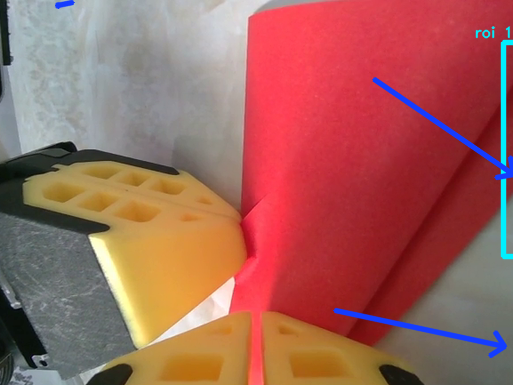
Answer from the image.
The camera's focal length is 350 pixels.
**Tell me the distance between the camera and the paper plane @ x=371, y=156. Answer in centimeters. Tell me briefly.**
Estimated at 7.4 centimetres.

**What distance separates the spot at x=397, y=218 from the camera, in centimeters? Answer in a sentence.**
The camera is 7.3 centimetres from the spot at x=397, y=218.

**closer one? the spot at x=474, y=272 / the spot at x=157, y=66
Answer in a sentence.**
The spot at x=474, y=272 is closest.

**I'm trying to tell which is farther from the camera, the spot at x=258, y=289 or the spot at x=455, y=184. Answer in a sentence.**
The farther one is the spot at x=258, y=289.

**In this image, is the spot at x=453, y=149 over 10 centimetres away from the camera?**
no

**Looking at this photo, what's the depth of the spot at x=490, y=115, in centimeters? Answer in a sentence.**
It's 5.8 centimetres away.

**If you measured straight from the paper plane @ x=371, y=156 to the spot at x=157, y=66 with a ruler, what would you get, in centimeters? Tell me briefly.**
roughly 10.5 centimetres

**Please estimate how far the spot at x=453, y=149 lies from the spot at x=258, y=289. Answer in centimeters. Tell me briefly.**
Estimated: 6.2 centimetres.

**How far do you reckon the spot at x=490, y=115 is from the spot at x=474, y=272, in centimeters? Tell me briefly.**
About 2.8 centimetres, straight-line.

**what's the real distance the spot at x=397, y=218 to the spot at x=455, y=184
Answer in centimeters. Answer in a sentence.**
The distance is about 1.3 centimetres.

